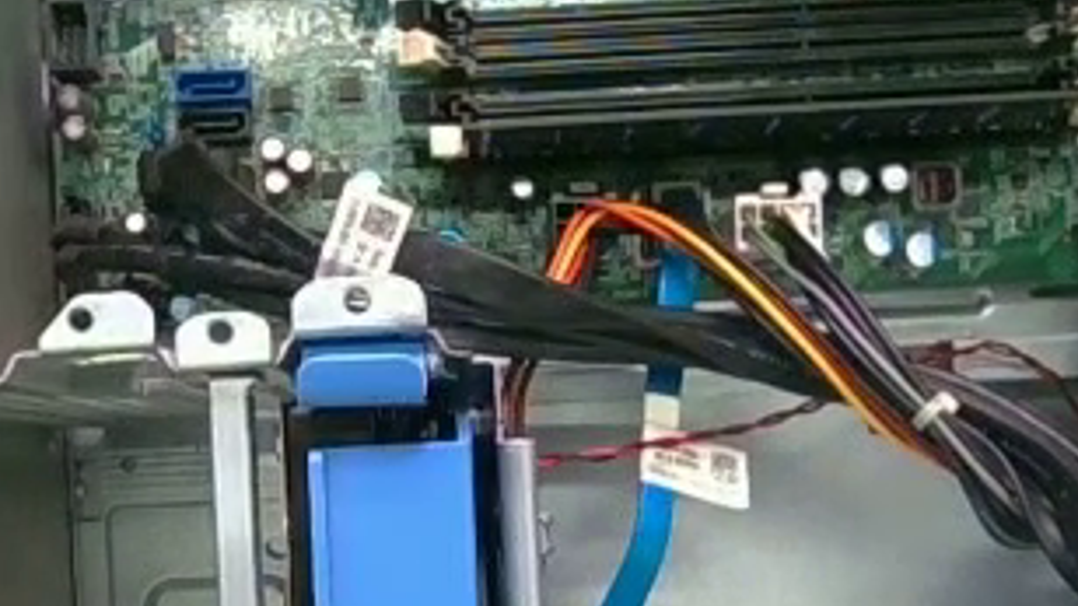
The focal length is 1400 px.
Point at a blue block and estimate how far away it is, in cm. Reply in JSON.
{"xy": [393, 506], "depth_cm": 18.0}
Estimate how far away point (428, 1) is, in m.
0.300
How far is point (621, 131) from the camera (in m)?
0.299
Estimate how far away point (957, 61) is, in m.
0.310
